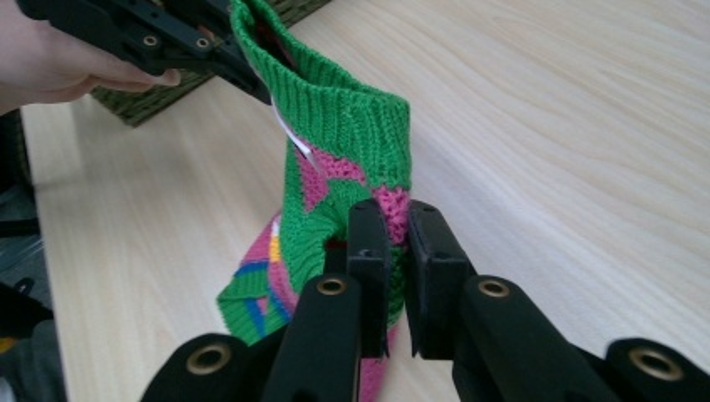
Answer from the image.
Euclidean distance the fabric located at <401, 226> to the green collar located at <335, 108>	4.3 centimetres
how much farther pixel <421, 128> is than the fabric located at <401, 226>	17.2 centimetres
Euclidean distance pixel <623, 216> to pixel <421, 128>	13.7 centimetres
